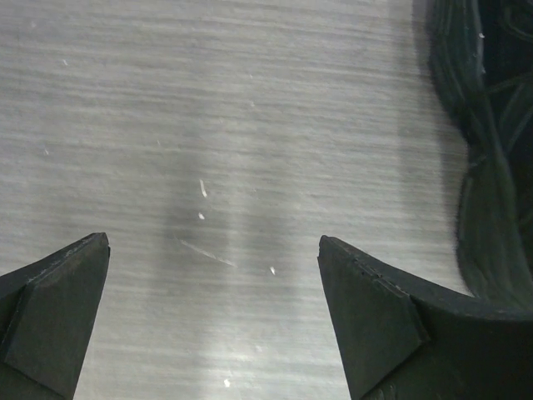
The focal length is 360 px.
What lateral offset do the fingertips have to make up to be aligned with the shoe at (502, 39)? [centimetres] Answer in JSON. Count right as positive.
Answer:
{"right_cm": 15.0}
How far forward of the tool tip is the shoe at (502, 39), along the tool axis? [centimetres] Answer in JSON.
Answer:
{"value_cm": 10.0}
